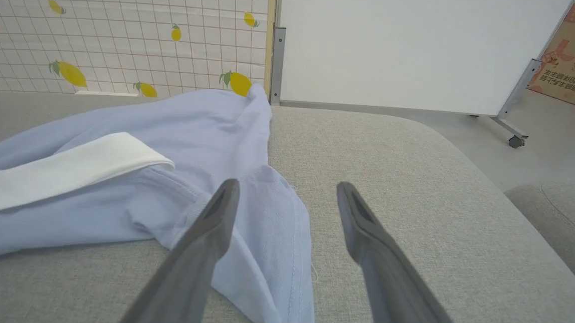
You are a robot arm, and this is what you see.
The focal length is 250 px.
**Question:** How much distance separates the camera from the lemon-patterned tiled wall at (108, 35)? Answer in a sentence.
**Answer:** The lemon-patterned tiled wall at (108, 35) sits 762 mm from the camera.

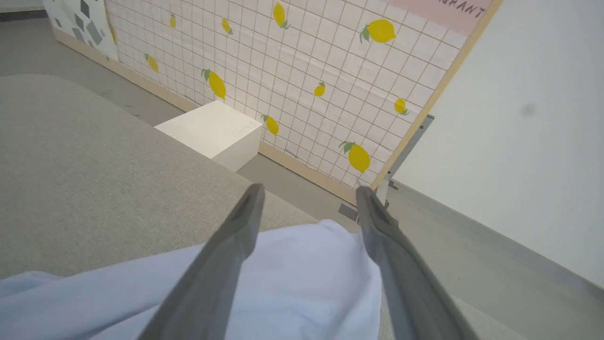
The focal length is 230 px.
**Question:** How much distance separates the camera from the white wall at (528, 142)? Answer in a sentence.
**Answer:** The white wall at (528, 142) sits 713 mm from the camera.

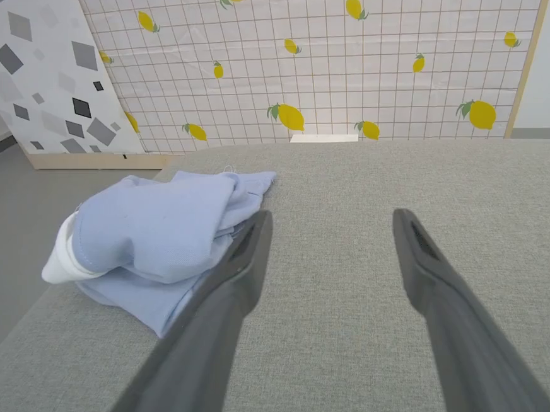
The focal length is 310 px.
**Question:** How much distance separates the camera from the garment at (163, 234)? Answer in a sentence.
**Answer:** The garment at (163, 234) sits 237 mm from the camera.

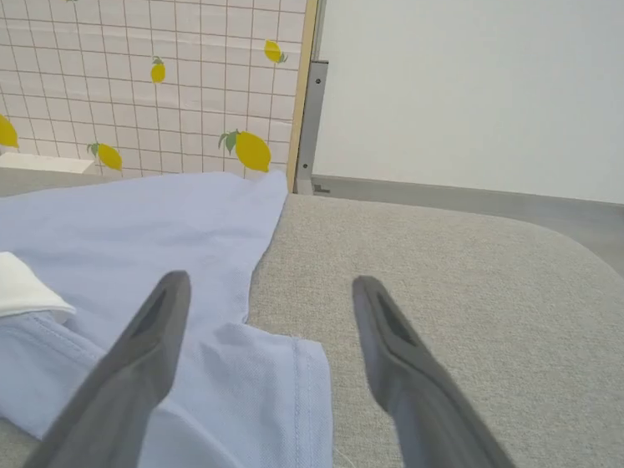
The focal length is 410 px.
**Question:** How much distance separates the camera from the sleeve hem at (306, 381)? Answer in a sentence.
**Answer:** The sleeve hem at (306, 381) sits 224 mm from the camera.

